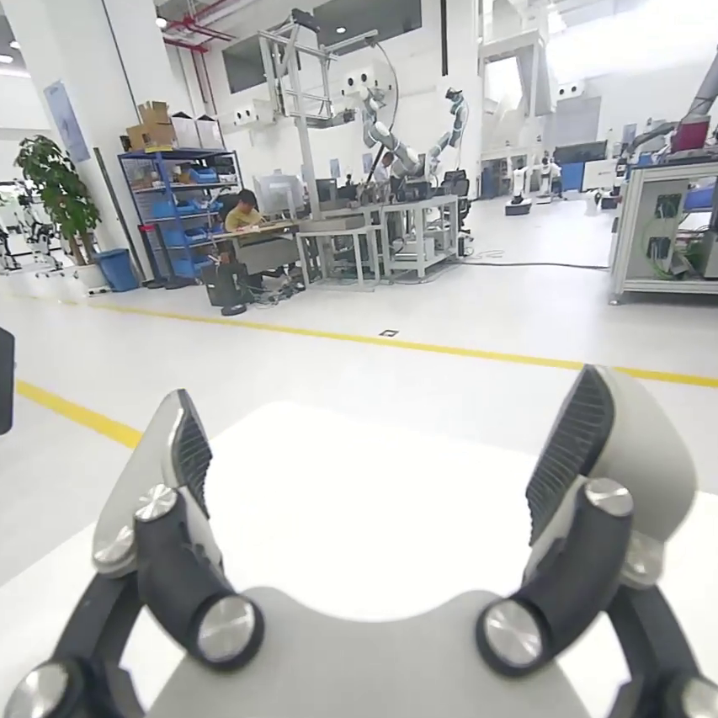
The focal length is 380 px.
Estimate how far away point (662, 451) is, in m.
0.077
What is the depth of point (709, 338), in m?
2.176
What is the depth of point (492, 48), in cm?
565.5
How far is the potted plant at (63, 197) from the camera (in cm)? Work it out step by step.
Physical size ≈ 51.6 cm
Edges: (46, 208), (84, 185)
Size in pixels = √((84 − 46)² + (208 − 185)²) = 44 px
Distance = focal length × physical size ÷ size in pixels = 380 × 51.6 ÷ 44 = 445.6 cm
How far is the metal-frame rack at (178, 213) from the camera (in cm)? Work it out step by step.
Physical size ≈ 159.1 cm
Edges: (179, 148), (189, 279)
Size in pixels = √((189 − 179)² + (279 − 148)²) = 131 px
Distance = focal length × physical size ÷ size in pixels = 380 × 159.1 ÷ 131 = 461.5 cm
